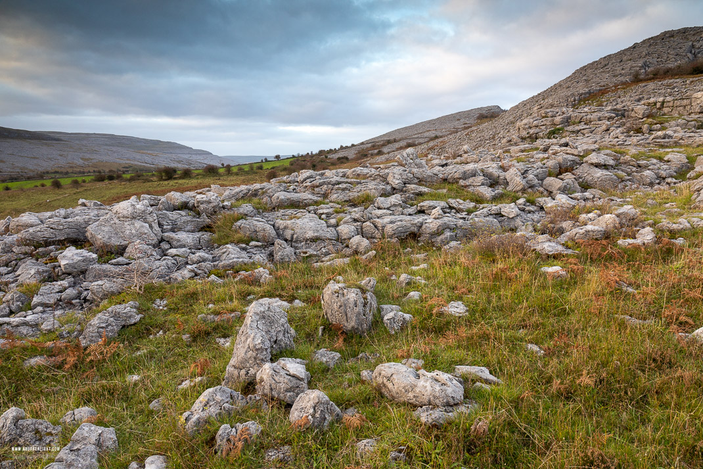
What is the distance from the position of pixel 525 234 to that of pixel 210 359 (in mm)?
9400

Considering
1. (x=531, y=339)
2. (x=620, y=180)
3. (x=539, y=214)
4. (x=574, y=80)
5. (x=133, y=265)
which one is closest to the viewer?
(x=531, y=339)

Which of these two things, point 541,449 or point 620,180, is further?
point 620,180

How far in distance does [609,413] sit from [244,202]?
1411 cm

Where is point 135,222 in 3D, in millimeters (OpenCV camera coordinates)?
(-7549, -412, 11016)

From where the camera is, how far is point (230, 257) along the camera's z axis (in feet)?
34.4

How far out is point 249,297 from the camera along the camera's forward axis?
809 cm

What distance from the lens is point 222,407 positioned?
163 inches

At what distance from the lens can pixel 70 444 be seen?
3.80 meters

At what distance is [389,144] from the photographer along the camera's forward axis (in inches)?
2712

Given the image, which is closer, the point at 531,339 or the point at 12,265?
the point at 531,339

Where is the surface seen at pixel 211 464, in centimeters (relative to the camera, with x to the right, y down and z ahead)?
(-153, 250, 344)

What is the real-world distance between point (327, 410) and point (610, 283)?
609 cm

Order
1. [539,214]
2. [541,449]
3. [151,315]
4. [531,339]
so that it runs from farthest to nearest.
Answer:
[539,214] > [151,315] > [531,339] > [541,449]

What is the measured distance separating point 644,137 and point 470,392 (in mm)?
32053

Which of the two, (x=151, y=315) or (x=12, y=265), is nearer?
(x=151, y=315)

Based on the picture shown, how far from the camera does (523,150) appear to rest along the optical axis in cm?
2472

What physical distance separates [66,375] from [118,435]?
2.63 meters

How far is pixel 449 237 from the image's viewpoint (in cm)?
1148

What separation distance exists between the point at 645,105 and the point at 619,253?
3569cm

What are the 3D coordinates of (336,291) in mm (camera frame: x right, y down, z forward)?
(-304, 1163, 6500)

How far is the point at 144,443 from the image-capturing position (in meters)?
3.88

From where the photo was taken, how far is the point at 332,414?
3.90 m
